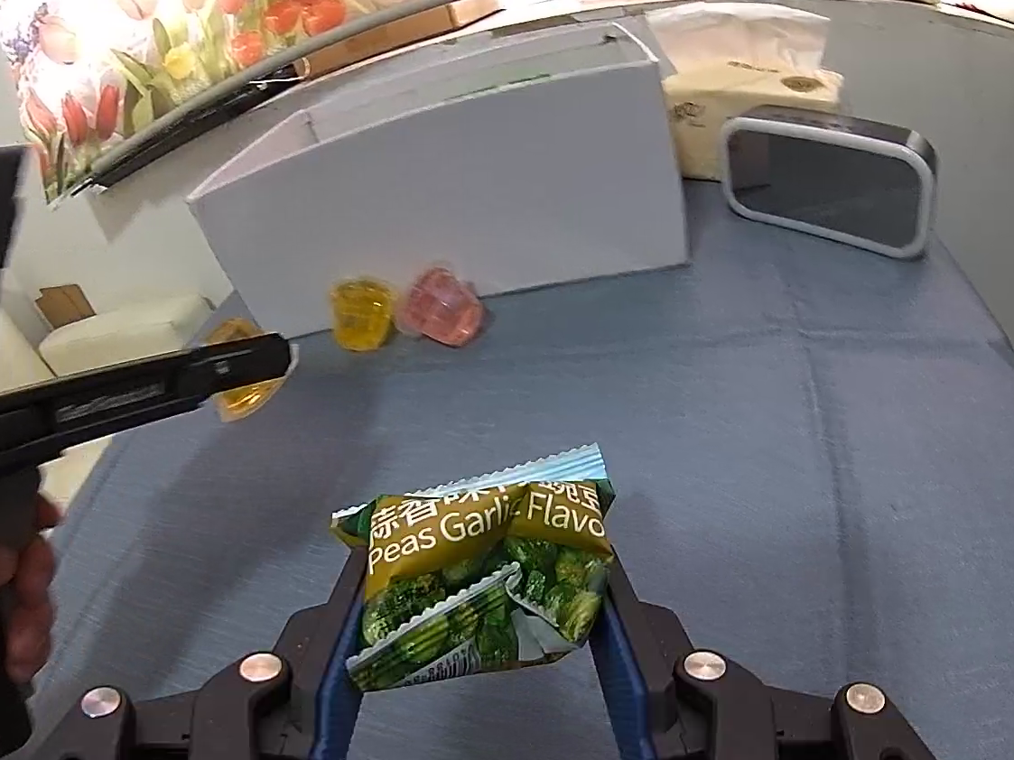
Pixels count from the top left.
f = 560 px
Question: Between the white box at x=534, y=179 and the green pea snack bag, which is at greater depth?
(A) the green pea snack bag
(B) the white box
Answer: B

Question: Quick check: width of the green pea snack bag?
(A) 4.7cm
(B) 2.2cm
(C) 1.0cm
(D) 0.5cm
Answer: A

